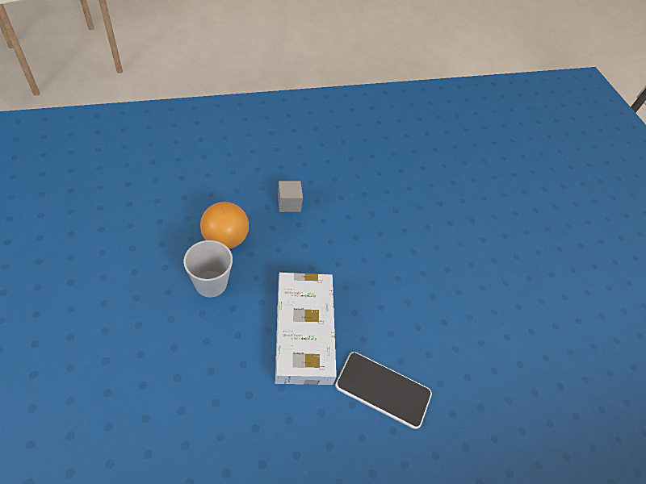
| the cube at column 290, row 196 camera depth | 93.7 cm |
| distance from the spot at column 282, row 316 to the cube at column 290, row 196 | 24.6 cm |
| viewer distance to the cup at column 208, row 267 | 86.3 cm |
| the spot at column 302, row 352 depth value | 76.9 cm |
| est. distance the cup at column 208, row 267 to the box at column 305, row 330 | 20.7 cm |
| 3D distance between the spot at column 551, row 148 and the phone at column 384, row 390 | 73.9 cm |
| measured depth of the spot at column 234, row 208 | 86.6 cm |
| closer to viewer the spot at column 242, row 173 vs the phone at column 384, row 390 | the phone at column 384, row 390 |
